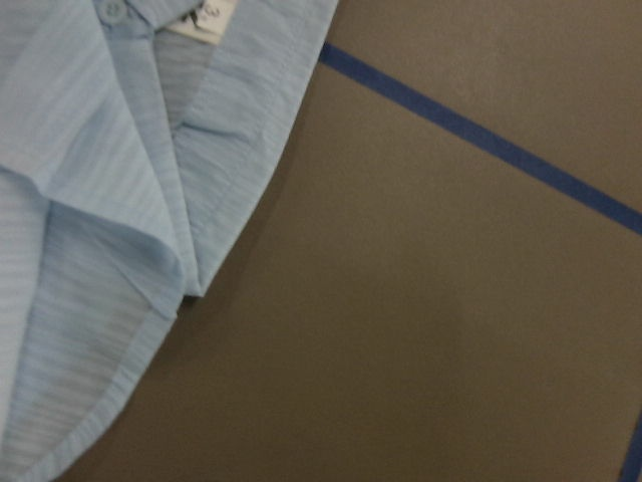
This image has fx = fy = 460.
Let me know the depth of the point at (524, 64). [cm]
Answer:
23.8 cm
camera to the point at (74, 436) distance pls
[cm]
Answer:
17.3 cm
dist the point at (114, 446) to the point at (74, 436)? [cm]
Answer:
1.9 cm
Of the point at (33, 223) and the point at (558, 451), which has the smaller depth?
Answer:
the point at (33, 223)
